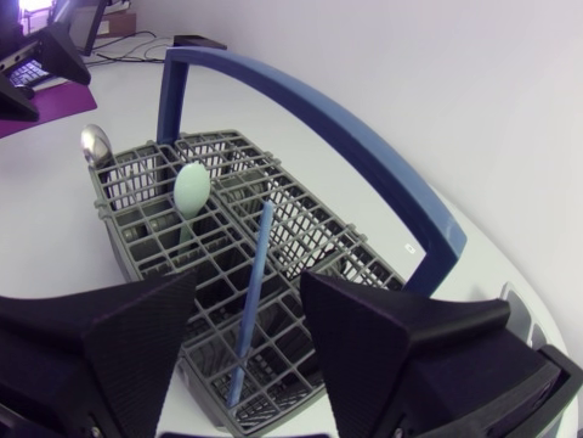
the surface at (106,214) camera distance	14.9 cm.
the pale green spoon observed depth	15.6 cm.
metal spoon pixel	(94,144)
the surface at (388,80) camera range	58.7 cm.
